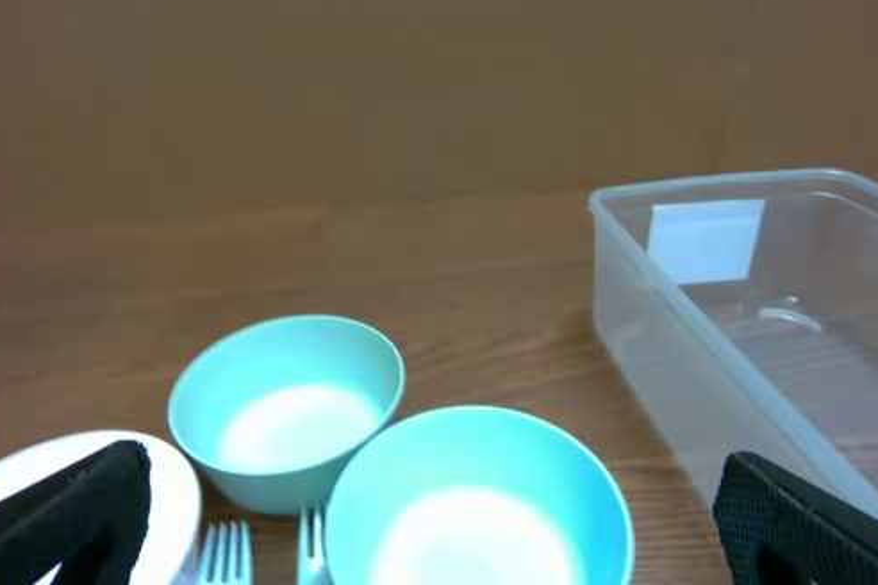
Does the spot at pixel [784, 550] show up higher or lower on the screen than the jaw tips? The spot at pixel [784, 550] is lower in the photo.
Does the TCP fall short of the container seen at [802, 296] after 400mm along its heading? no
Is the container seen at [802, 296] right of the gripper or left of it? Confirmed: right.
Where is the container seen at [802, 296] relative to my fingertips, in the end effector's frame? Move the gripper 267mm right, 134mm down and 299mm forward.
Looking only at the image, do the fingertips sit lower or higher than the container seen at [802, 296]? The fingertips are lower in the image.
